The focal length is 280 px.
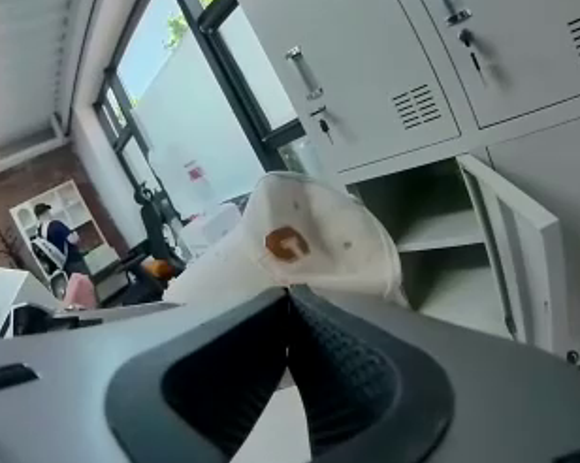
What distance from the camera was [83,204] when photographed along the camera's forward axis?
11.805 feet

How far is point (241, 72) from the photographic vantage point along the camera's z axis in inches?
57.56

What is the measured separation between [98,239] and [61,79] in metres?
2.256

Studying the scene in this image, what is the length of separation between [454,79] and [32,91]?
3.992 m

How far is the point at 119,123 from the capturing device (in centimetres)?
288.3

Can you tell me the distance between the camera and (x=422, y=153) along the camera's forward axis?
0.451 meters

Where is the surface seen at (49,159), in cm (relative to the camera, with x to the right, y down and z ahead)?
(-344.0, -81.7, 326.1)

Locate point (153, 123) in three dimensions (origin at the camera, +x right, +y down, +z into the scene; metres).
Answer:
(-1.315, -0.971, 2.397)

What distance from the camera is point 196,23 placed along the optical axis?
1340mm

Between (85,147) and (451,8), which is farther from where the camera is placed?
(85,147)

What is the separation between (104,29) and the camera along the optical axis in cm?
172.4

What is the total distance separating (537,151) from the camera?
1.110 ft

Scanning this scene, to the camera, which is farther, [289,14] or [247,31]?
[247,31]

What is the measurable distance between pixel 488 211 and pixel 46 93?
165.21 inches

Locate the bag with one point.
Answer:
[300, 228]

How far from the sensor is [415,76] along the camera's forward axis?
0.377 metres

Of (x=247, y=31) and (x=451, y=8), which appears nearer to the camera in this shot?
(x=451, y=8)

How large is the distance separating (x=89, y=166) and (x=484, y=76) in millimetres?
4442
